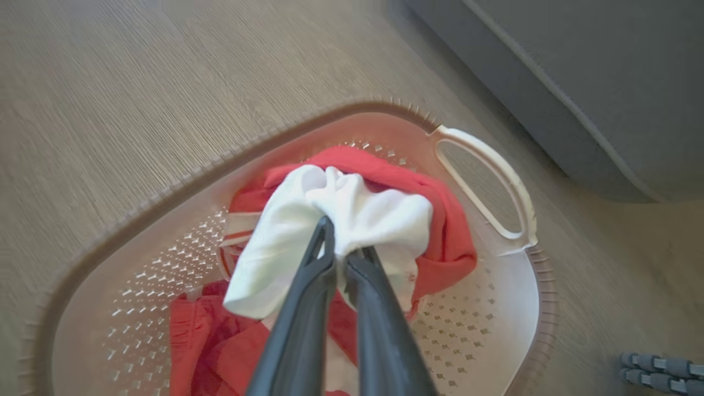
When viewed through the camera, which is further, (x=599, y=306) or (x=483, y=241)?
(x=599, y=306)

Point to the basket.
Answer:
(484, 308)

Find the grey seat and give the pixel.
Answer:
(593,83)

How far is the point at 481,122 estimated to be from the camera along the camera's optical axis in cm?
47.3

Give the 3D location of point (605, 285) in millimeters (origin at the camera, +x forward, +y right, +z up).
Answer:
(428, 426, -160)

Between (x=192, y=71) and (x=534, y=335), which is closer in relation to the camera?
(x=534, y=335)

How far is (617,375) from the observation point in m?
0.378

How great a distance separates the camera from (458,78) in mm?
495

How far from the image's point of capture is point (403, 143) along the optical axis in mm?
227

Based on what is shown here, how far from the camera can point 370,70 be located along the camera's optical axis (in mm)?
454

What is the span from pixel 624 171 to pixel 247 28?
1.804ft

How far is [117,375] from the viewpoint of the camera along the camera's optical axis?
0.160 m

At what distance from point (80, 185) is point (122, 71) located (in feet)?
0.531

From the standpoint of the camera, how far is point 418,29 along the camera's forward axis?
1.668 ft

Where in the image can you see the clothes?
[379,211]

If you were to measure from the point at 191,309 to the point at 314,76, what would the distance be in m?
0.351

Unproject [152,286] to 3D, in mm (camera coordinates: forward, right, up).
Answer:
(186, -139, -69)

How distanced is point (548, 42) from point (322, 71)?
29.9cm

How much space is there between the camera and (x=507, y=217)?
0.422 m

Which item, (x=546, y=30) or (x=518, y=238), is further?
(x=546, y=30)
